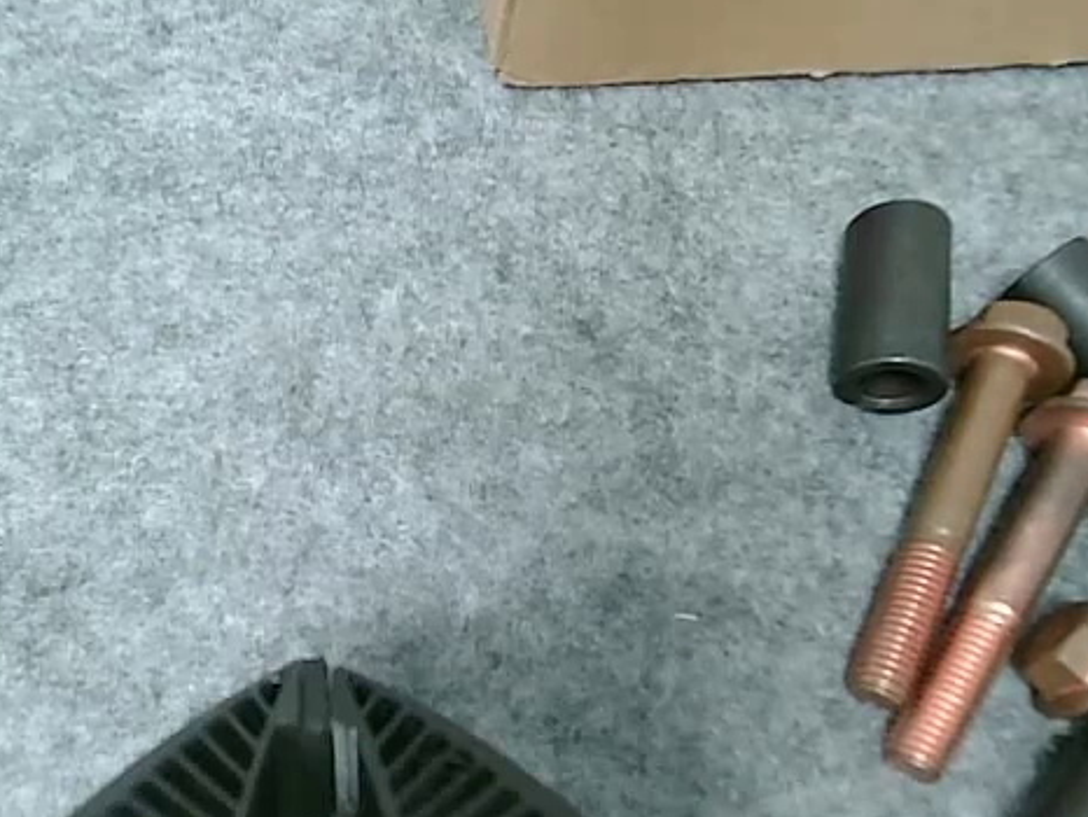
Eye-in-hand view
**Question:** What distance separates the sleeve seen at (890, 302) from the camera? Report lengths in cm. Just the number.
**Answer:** 18.1

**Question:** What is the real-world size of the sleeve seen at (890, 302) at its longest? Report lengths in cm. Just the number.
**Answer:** 3.7

